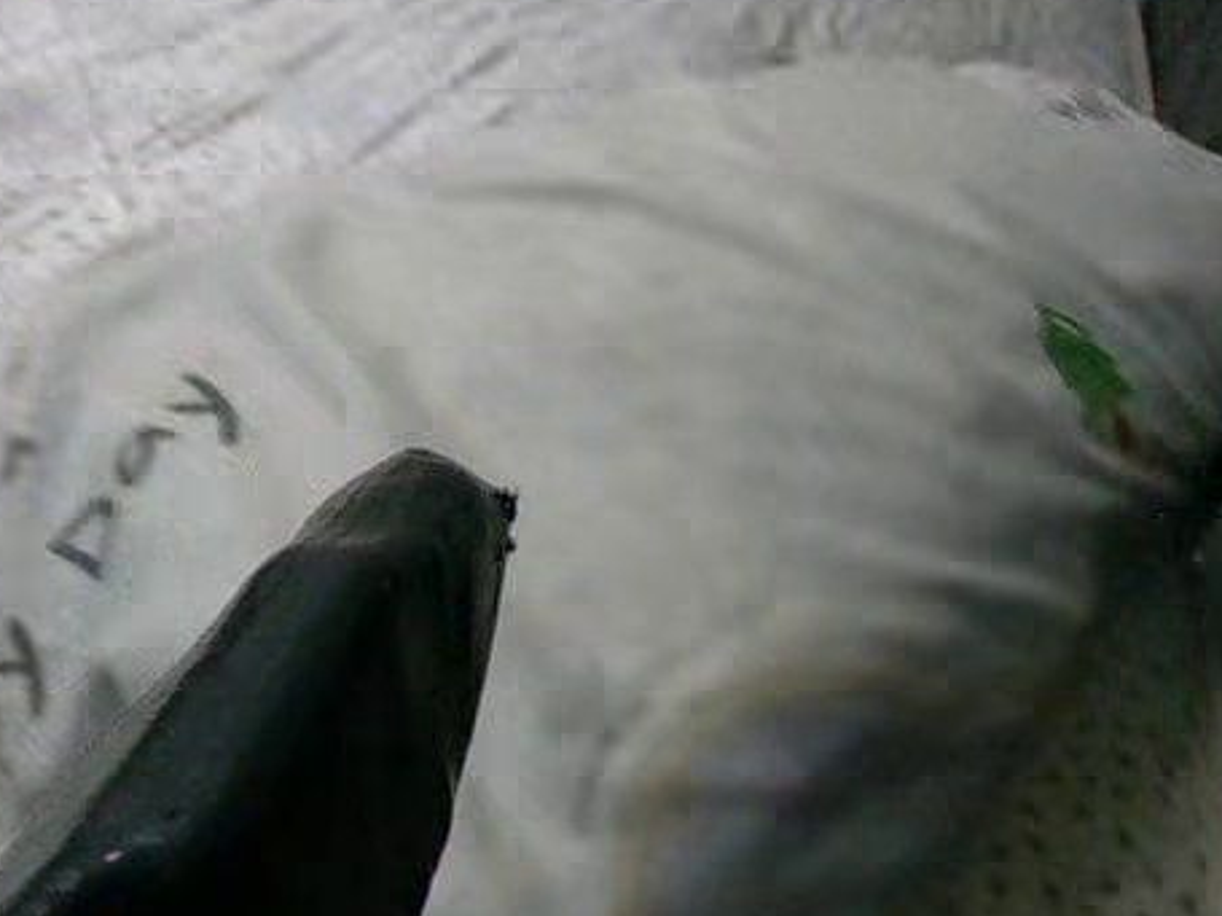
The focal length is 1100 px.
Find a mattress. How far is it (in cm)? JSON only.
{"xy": [175, 20], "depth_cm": 66.2}
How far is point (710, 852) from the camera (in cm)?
21.3
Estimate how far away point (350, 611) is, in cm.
7.1
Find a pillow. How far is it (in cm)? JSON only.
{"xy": [726, 321], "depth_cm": 30.9}
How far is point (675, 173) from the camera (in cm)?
35.7
